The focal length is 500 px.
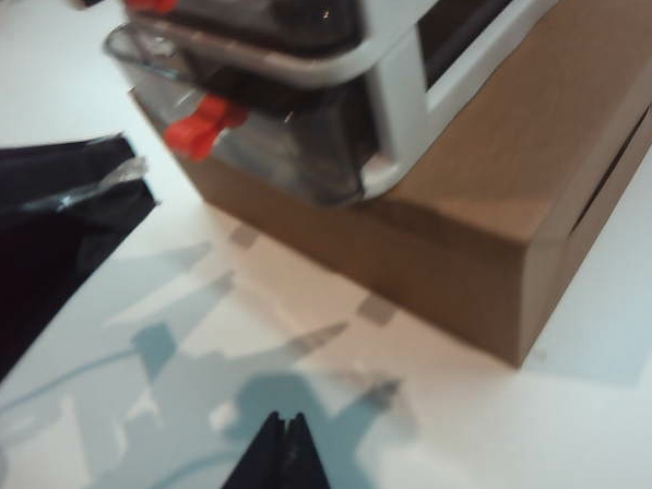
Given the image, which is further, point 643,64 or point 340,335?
point 340,335

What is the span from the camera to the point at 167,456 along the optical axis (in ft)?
0.806

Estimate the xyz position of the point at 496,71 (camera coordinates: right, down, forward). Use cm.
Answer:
(7.2, -7.3, 20.8)

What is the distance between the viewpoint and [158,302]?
308 millimetres

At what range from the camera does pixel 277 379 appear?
25.4 centimetres

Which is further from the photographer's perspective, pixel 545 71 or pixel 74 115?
pixel 74 115

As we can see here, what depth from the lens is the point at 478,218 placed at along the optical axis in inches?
6.53

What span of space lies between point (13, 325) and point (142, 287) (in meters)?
0.176

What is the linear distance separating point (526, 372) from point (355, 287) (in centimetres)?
9.6

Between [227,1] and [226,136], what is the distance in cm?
5.6

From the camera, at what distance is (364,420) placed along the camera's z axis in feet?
0.750

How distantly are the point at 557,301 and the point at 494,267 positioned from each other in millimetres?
78

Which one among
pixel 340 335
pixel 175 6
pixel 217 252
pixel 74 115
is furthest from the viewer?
pixel 74 115

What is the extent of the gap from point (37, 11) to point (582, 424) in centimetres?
81.3

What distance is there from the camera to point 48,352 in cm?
30.9

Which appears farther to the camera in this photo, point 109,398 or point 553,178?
point 109,398

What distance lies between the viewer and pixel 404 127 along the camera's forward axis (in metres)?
0.174

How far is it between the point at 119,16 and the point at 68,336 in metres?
0.449

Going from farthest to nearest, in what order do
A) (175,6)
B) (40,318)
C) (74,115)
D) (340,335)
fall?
1. (74,115)
2. (340,335)
3. (175,6)
4. (40,318)

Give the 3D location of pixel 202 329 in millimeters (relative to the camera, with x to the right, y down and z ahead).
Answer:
(-71, 49, 287)

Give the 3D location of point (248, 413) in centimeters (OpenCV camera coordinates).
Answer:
(-3.8, 8.3, 24.7)

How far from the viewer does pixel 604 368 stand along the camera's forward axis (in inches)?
8.40

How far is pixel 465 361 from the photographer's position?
0.761ft
